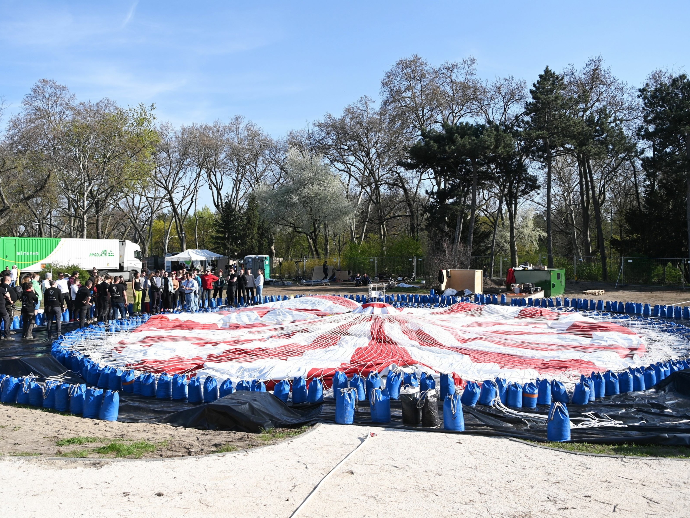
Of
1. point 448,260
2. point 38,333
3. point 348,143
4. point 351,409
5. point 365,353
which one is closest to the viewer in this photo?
point 351,409

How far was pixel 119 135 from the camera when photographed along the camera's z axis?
3728 cm

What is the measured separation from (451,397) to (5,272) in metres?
15.2

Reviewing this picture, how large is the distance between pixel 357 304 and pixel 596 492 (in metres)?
11.4

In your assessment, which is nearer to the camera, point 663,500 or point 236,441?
point 663,500

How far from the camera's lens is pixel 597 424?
695 cm

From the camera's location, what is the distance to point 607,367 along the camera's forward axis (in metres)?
10.1

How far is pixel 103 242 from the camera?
115ft

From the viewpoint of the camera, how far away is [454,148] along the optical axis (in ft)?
103

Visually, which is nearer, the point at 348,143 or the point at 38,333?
the point at 38,333

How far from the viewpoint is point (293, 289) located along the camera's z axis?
1252 inches

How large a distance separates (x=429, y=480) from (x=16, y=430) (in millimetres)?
5083

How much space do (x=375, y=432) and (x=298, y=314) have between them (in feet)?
27.9

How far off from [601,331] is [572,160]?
34250mm

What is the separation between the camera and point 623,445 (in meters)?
6.26

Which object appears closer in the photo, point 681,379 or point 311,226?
point 681,379

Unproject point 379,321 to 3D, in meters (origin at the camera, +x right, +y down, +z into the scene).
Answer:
(0.75, 1.34, 12.06)

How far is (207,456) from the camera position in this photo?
226 inches

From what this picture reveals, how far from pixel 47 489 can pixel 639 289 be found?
28527 millimetres

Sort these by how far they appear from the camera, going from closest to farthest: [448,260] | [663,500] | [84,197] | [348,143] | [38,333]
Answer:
1. [663,500]
2. [38,333]
3. [448,260]
4. [84,197]
5. [348,143]

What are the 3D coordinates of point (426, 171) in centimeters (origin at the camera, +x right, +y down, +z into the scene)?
(577, -614, 3956)

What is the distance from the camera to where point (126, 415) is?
7944mm

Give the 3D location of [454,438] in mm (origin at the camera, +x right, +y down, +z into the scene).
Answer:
(1254, 2061, 6430)
